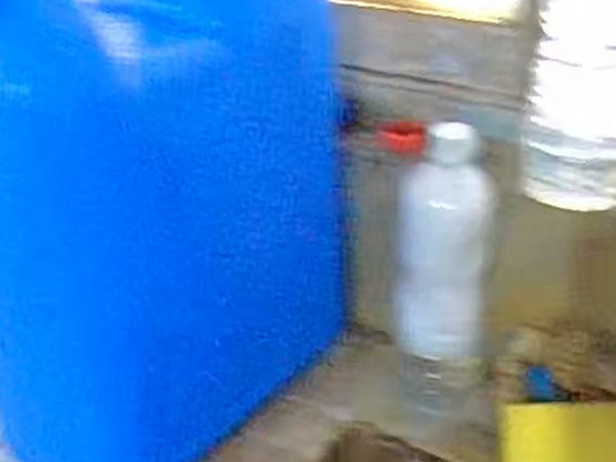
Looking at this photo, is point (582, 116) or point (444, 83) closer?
point (582, 116)

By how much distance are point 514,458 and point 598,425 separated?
7.2 centimetres

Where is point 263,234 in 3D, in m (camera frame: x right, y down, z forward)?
(-0.038, 0.003, 0.723)

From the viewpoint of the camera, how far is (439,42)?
0.74 meters

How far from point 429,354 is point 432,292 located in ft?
0.20

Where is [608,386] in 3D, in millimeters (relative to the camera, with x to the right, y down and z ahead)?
(235, 122, 655)

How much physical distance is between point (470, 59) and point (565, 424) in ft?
1.05

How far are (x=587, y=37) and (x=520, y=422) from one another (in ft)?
1.01

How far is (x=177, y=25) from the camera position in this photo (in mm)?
629

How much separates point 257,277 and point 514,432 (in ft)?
0.82

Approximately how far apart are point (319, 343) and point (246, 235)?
0.430 ft

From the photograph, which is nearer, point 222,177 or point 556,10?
point 556,10

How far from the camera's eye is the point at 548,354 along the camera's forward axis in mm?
682

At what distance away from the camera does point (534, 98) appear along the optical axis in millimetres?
656

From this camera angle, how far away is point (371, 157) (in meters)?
0.80

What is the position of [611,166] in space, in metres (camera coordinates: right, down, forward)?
(0.233, -0.049, 0.643)

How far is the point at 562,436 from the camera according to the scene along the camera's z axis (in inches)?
26.56

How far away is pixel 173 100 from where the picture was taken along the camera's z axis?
0.65 metres

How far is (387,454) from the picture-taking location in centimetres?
74.7

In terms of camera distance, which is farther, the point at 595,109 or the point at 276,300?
the point at 276,300

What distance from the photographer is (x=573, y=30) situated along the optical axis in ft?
2.05
